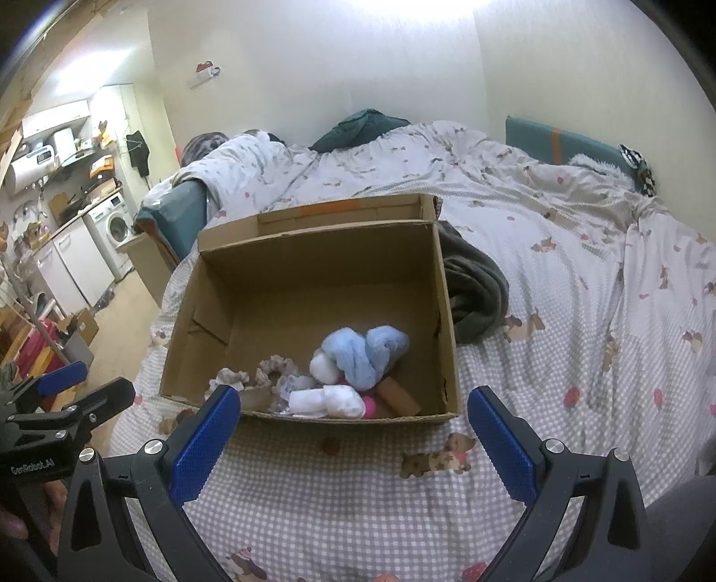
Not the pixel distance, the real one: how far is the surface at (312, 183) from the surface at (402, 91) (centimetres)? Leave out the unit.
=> 101.4
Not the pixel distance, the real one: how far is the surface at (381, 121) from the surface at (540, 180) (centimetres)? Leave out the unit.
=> 97.7
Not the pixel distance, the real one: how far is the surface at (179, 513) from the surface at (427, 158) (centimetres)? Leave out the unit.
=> 128.0
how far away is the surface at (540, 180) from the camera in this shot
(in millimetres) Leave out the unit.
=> 665
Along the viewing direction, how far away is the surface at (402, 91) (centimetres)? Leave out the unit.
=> 128.4
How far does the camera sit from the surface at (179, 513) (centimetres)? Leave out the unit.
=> 4.1
